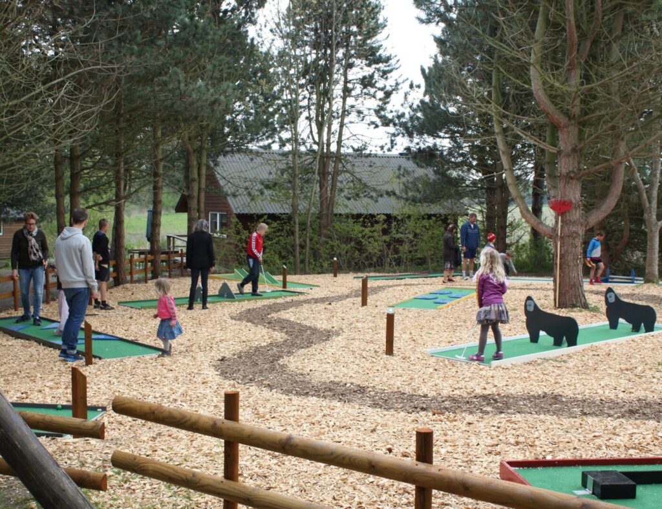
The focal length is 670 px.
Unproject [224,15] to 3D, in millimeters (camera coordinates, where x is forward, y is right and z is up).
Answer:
(20406, -3242, 7227)

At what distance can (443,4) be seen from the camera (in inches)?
642

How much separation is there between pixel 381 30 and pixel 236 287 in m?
12.3

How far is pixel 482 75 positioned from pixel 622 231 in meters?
8.50

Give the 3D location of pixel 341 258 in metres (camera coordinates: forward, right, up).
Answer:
(28.05, 0.42, -0.16)

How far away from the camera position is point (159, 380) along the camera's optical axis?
8062 mm

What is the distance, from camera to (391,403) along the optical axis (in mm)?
7273

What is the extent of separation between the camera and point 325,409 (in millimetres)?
6961

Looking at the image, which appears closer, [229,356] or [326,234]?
[229,356]

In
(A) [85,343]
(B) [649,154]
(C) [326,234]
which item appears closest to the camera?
(A) [85,343]

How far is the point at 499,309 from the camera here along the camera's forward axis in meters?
8.85

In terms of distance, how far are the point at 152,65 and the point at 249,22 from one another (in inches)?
303

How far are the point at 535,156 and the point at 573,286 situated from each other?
26.6 ft

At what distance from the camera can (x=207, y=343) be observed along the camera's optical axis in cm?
1059

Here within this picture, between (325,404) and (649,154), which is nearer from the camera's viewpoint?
(325,404)

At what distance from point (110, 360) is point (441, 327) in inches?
229

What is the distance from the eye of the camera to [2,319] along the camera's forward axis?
1220cm

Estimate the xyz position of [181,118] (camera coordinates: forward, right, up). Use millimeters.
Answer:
(15648, -3462, 3169)

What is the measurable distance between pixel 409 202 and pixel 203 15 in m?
12.9

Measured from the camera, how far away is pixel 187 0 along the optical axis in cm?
1459

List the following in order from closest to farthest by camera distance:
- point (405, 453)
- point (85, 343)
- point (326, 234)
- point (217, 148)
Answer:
point (405, 453) < point (85, 343) < point (217, 148) < point (326, 234)

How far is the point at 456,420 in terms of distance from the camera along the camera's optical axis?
21.6 ft

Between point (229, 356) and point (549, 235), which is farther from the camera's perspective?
point (549, 235)
